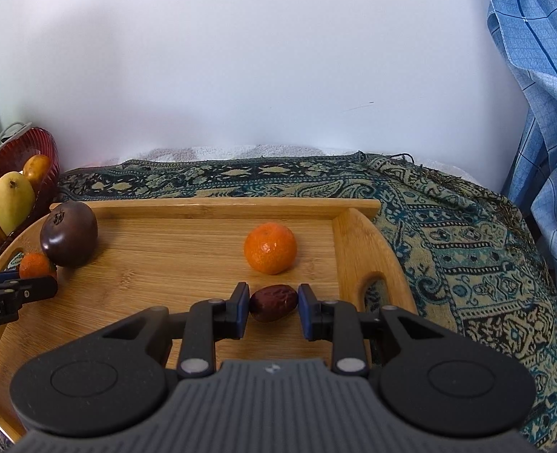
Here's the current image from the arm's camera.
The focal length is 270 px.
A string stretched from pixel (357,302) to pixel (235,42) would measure 36 centimetres.
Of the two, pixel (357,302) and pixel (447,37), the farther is pixel (447,37).
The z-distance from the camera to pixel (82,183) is 34 centimetres.
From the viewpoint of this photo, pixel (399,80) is 33 centimetres away.
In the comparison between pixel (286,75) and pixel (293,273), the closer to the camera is pixel (293,273).
